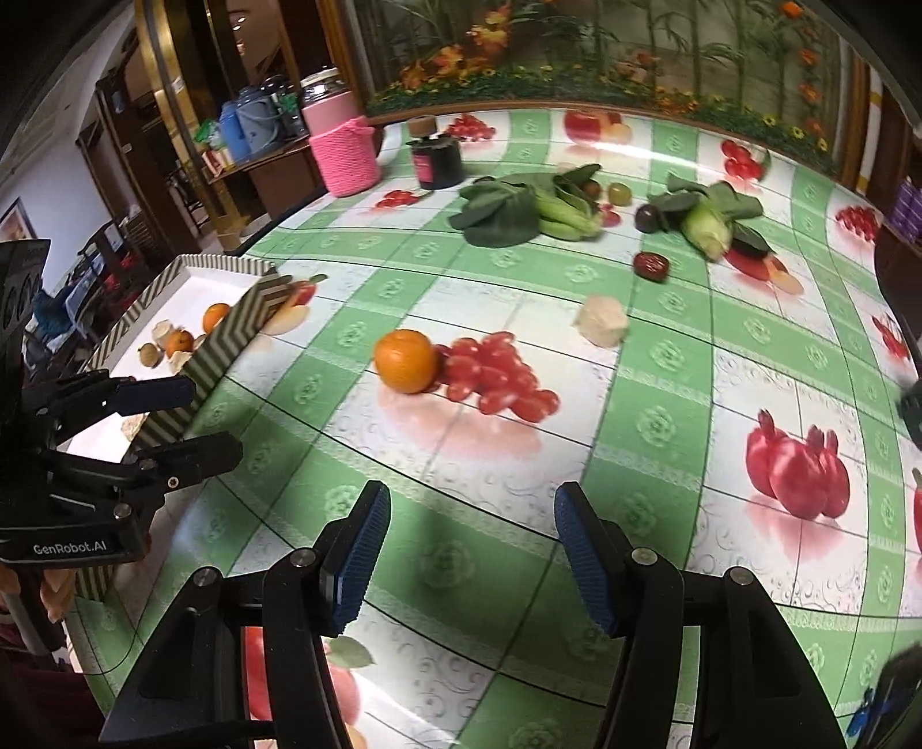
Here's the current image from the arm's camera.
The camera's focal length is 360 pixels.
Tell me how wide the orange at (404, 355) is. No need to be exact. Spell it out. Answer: Three centimetres
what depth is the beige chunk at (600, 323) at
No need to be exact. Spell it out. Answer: Eighteen centimetres
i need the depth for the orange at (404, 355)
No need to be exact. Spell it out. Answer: Seventeen centimetres
